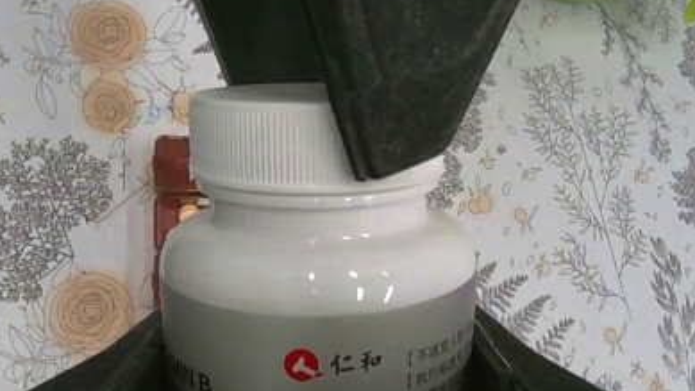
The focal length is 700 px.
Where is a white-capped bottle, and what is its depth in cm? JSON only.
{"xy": [318, 291], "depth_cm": 9.2}
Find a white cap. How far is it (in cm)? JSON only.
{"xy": [267, 140], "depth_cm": 9.4}
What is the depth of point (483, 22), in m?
0.088
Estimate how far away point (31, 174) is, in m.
0.341
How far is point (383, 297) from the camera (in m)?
0.094
